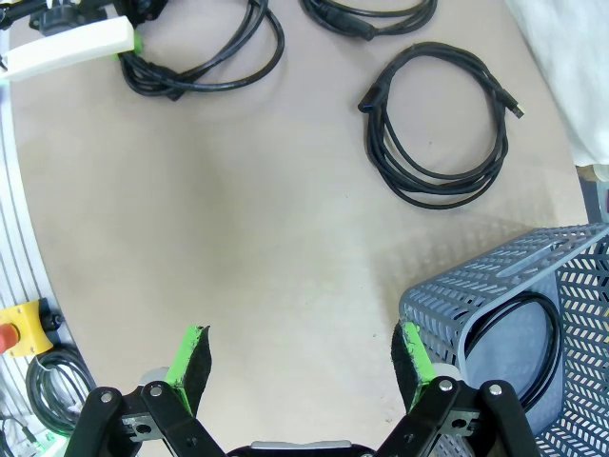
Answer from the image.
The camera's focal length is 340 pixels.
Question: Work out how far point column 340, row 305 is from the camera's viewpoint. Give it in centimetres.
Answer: 30.1 cm

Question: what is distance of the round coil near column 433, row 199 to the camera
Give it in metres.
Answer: 0.308 m

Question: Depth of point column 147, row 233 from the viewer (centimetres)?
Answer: 28.1 cm

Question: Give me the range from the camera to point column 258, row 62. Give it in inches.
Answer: 11.3 in

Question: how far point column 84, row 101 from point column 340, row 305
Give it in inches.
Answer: 12.4 in

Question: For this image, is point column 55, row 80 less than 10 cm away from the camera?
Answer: No

